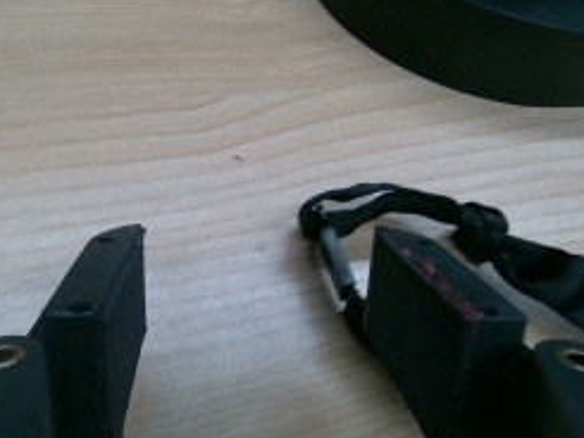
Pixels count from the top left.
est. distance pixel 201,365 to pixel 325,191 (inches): 2.3
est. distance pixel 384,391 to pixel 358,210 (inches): 1.9
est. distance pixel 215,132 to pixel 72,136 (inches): 1.7
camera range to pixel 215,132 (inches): 6.3
